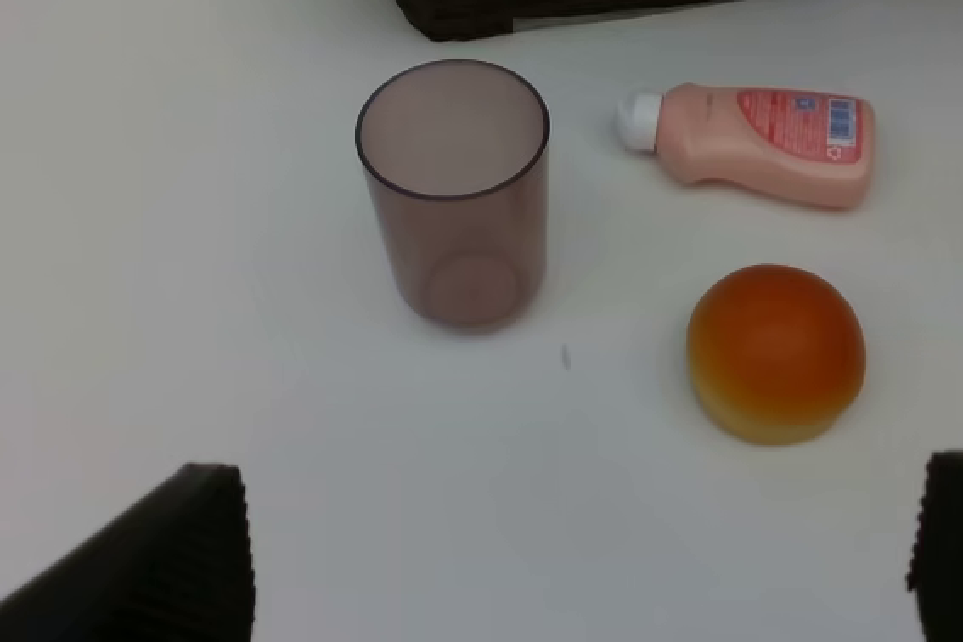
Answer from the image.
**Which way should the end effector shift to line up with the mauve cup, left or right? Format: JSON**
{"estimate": "left"}

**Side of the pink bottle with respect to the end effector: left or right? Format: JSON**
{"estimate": "right"}

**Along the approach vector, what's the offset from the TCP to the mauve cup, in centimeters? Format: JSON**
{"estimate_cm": 27}

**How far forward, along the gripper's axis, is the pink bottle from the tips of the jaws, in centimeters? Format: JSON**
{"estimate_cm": 33}

